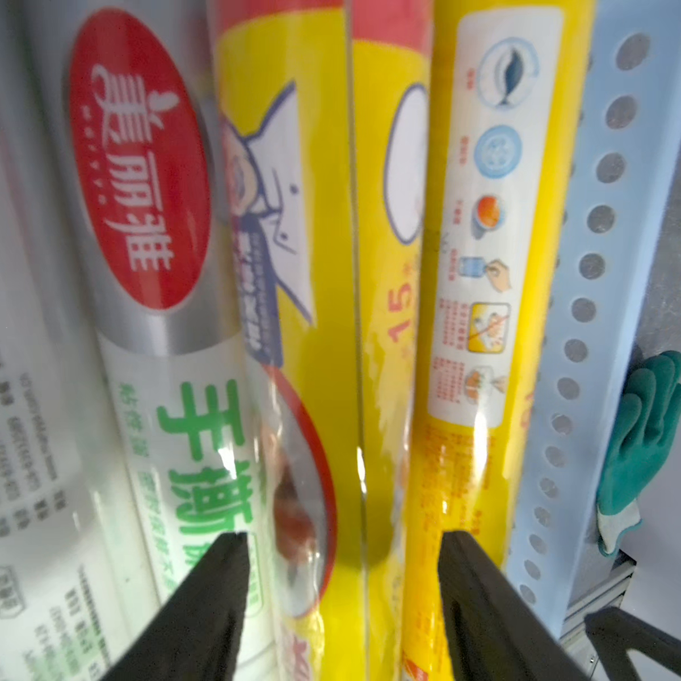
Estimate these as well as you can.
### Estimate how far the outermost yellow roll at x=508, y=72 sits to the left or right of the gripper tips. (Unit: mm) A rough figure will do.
right 34

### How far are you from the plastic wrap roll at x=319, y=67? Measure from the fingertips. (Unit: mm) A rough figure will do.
96

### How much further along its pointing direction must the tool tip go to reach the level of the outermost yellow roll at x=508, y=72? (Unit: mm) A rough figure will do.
27

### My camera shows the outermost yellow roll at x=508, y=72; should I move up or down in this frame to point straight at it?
up

